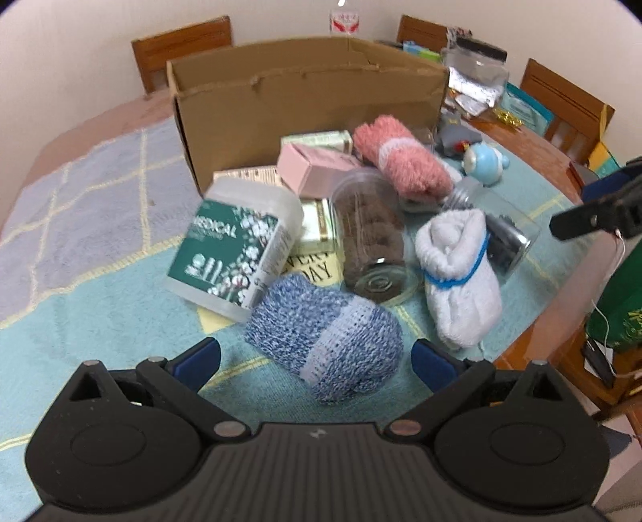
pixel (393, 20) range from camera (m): 1.081
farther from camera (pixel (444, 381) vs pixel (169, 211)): pixel (169, 211)
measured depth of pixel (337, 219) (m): 0.204
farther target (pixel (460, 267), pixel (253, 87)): pixel (253, 87)
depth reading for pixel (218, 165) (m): 0.243
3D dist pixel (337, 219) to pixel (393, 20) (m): 1.558
